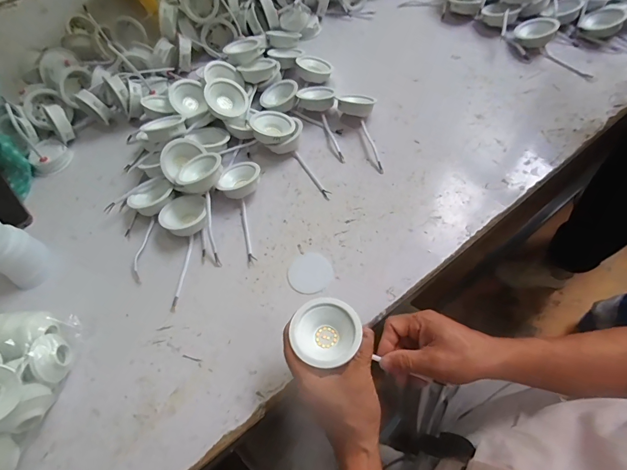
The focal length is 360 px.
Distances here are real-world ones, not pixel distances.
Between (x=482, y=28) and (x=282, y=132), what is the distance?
1.585 ft

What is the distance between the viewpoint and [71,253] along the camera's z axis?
0.540 meters

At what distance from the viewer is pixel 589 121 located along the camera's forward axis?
584mm

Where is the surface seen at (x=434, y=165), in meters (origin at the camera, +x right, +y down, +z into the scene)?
(0.190, -0.109, 0.570)

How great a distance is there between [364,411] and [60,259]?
486 millimetres

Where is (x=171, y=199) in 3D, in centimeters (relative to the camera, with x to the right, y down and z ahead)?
(-21.5, -5.3, 54.7)

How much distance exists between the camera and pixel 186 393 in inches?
16.86

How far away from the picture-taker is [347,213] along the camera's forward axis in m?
0.536

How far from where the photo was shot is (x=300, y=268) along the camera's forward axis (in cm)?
49.7

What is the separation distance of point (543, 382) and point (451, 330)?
0.336 feet

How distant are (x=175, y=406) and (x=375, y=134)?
488mm

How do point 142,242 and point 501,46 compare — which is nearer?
point 142,242

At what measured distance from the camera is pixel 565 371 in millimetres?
351

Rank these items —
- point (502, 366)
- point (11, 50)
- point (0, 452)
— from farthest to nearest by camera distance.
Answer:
point (11, 50), point (0, 452), point (502, 366)

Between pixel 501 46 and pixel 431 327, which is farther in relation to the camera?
pixel 501 46

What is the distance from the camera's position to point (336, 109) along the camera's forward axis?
2.065ft

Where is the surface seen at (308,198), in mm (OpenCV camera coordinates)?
(-8, -56, 555)

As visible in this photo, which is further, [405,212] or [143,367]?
[405,212]

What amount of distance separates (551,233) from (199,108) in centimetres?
113.4

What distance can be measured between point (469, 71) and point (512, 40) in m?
0.121

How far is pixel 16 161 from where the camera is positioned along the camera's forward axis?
60.5cm

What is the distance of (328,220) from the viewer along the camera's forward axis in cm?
53.3

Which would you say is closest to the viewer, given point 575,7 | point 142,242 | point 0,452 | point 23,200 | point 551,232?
point 0,452
